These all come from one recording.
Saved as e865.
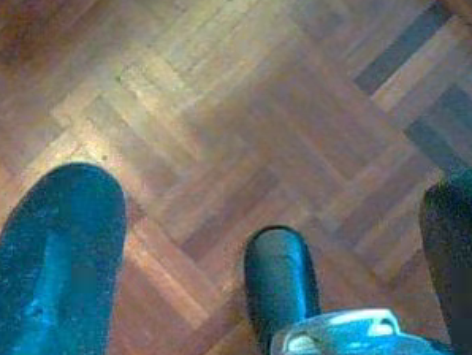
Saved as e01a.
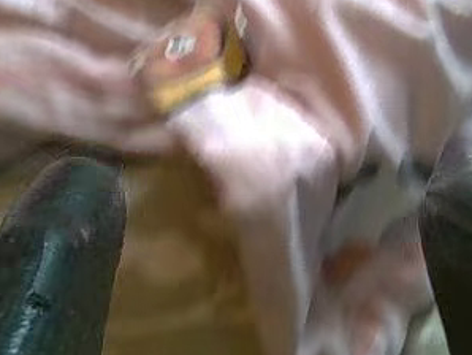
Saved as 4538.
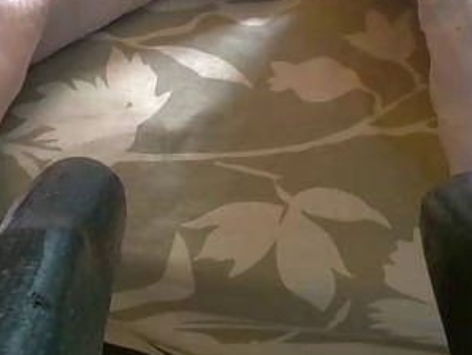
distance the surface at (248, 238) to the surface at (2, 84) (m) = 0.14
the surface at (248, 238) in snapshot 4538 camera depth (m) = 0.30
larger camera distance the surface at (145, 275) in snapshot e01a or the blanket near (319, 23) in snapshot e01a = surface at (145, 275) in snapshot e01a
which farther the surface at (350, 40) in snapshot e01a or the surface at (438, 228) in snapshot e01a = surface at (350, 40) in snapshot e01a
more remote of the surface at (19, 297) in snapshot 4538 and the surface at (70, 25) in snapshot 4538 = surface at (70, 25) in snapshot 4538
